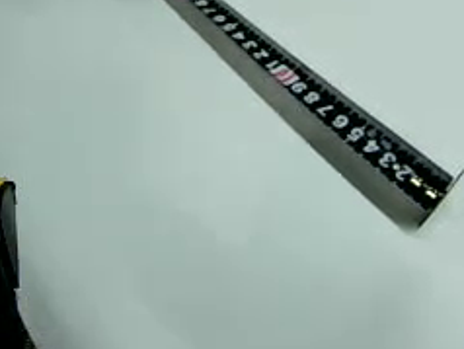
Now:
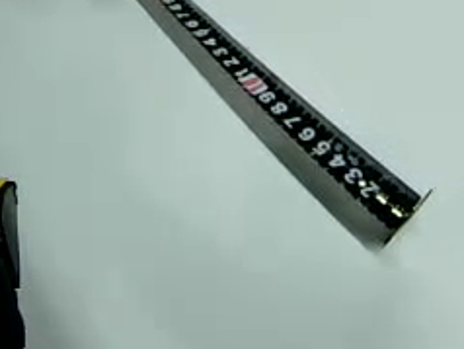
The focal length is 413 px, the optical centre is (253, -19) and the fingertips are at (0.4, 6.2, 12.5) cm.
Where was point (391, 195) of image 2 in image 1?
[425, 177]
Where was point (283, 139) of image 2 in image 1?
[317, 127]
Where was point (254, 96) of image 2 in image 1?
[286, 86]
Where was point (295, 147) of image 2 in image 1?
[329, 134]
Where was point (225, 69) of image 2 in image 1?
[255, 61]
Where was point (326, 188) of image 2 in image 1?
[361, 173]
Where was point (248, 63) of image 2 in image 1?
[278, 55]
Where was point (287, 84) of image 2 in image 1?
[318, 75]
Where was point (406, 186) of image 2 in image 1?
[439, 168]
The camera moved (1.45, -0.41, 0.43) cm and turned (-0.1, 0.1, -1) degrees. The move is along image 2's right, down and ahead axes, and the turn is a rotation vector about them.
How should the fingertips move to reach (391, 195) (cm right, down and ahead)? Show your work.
Match in image 1: (425, 177)
Lens distortion: too large to triangulate
Depth by eye ≈ 15.1 cm
Right of the camera ≈ 5.8 cm
Down from the camera ≈ 9.1 cm
From the fingertips = (right, down, depth) - fingertips = (5.8, 9.1, 15.1) - (0.4, 6.2, 12.5) = (5.4, 2.9, 2.6) cm
If I closed now, would that point be between the fingertips? no
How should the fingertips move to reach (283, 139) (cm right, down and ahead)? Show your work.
Match in image 1: (317, 127)
Lens distortion: small
Corrected for the turn = (317, 127) rotated by (0.1, -0.1, 1) degrees = (314, 127)
Shift in x = 314 - 283 = 31 px
Pixels from centre = 314 - 253 = 61 px
Depth = (focal length * move right - pixels from centre * move ahead) / shift = (413 * 1.45 - 61 * 0.43) / 31 = (598.85 - 26.23) / 31 = 572.62 / 31 = 18.5 cm
Right of the camera ≈ 1.4 cm
Down from the camera ≈ 7.5 cm
From the fingertips = (right, down, depth) - fingertips = (1.4, 7.5, 18.5) - (0.4, 6.2, 12.5) = (1.0, 1.3, 6.0) cm
If I closed now, would that point be between the fingertips? no
